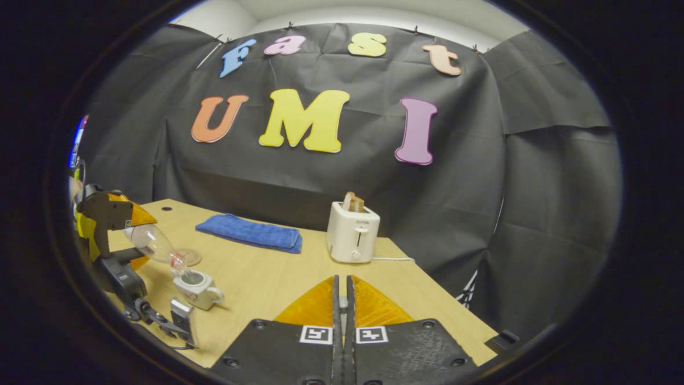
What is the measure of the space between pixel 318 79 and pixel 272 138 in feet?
1.144

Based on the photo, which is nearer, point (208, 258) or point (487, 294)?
point (208, 258)

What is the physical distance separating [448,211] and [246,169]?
822 mm

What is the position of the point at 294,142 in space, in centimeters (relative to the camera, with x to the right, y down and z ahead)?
(-17.9, -22.3, 70.2)

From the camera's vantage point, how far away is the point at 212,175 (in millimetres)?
711

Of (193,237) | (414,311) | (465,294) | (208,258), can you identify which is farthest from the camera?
(465,294)

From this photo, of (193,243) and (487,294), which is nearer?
(193,243)

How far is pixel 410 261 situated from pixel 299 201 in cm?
47.3

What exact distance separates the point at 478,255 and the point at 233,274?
86.7 centimetres

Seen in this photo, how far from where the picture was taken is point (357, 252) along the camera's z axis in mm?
500

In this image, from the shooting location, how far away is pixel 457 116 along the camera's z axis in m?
0.612

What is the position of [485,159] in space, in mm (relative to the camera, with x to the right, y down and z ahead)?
(573, -163, 602)

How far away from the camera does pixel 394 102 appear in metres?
0.658

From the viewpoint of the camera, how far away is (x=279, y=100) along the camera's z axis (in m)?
0.693

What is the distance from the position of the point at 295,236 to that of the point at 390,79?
78.6 centimetres

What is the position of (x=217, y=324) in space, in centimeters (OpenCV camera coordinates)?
(-18.6, 21.7, 16.6)

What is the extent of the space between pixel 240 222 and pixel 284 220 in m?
0.215

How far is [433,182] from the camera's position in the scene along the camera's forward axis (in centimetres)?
65.8

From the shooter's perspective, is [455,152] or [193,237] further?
[455,152]

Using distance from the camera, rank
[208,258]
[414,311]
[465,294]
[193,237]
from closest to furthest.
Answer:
[414,311], [208,258], [193,237], [465,294]

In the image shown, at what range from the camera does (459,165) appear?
62.8cm

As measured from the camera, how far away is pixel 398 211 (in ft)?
2.340

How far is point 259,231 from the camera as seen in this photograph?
1.812 feet
